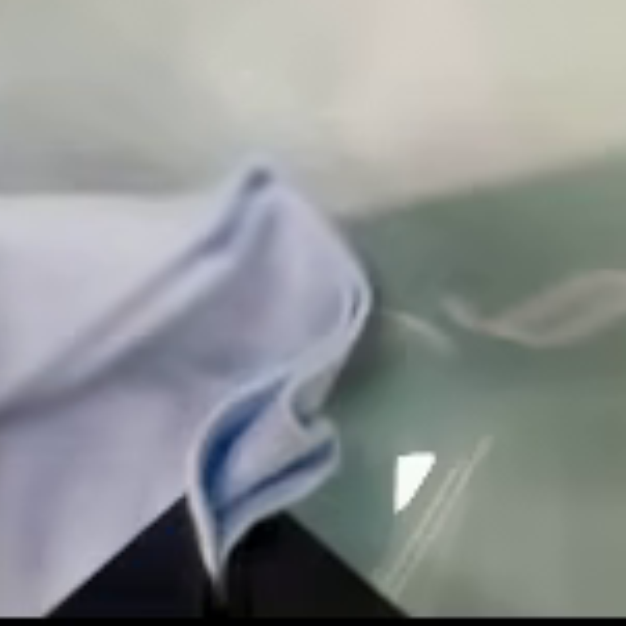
How far is the point at [213, 159] to the point at [304, 582], in inches? Digits only.
=> 2.8
What's the depth of the point at [196, 35] in this frame, in inches? Digits only.
=> 6.1
distance camera the point at [387, 225]
In inches, please. Digits only.
=> 6.1
